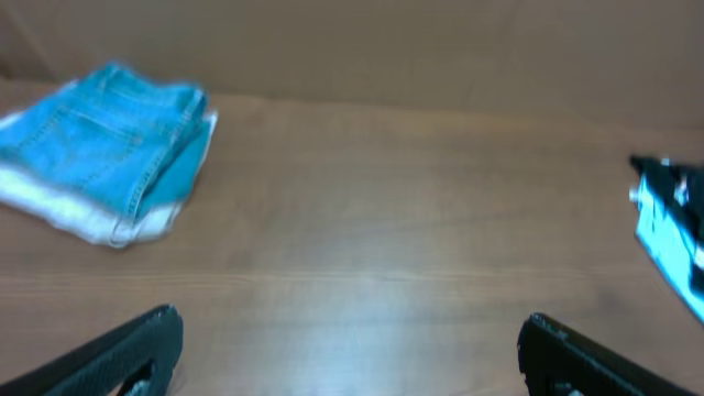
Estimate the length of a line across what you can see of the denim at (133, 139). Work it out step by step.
True size ≈ 24.4 cm
Edges: (45, 98), (197, 170)
Size in pixels = sqrt((197 - 45)^2 + (170 - 98)^2) = 168 px
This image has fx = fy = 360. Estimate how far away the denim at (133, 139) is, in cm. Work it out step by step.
Depth = focal length * true size / size in pixels = 360 * 24.4 / 168 = 52.3 cm
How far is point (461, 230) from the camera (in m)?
0.619
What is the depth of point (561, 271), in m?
0.607
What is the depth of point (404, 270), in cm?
56.1
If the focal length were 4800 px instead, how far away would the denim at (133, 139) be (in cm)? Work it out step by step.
Depth = focal length * true size / size in pixels = 4800 * 24.4 / 168 = 697.1 cm
